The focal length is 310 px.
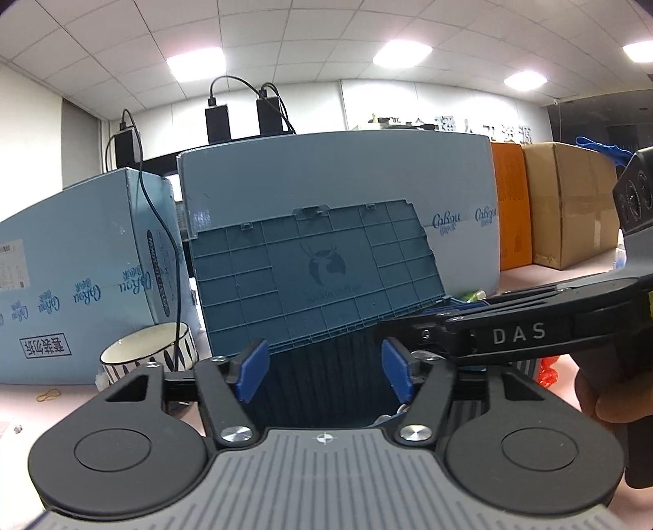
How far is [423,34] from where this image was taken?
7.763 feet

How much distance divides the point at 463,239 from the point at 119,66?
3.278 metres

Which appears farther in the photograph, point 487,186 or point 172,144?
point 172,144

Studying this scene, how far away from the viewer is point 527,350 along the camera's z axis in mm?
92

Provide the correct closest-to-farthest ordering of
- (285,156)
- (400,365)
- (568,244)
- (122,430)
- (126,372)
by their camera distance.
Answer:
(122,430) < (400,365) < (126,372) < (285,156) < (568,244)

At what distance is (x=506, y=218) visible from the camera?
1.868 feet

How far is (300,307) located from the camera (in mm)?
226

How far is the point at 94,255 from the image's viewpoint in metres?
0.299

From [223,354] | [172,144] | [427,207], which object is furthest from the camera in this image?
[172,144]

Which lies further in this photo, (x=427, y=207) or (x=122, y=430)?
(x=427, y=207)

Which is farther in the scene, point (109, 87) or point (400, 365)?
point (109, 87)

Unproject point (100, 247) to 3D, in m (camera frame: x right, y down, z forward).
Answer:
(-0.273, -0.032, 0.299)

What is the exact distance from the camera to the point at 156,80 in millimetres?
2507

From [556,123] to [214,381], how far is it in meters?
6.924

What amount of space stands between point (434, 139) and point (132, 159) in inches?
18.16

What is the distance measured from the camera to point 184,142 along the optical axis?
3.402m

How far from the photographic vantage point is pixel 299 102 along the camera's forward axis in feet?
11.940

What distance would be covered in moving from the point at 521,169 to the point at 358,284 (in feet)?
1.869

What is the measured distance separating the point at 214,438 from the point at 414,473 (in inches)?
1.71

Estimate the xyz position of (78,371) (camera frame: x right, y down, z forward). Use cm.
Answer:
(-36.0, 14.3, 32.1)

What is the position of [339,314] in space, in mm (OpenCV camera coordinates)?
(11, 31, 233)

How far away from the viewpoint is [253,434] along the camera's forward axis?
0.199 feet

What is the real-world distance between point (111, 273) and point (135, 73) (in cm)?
325.7
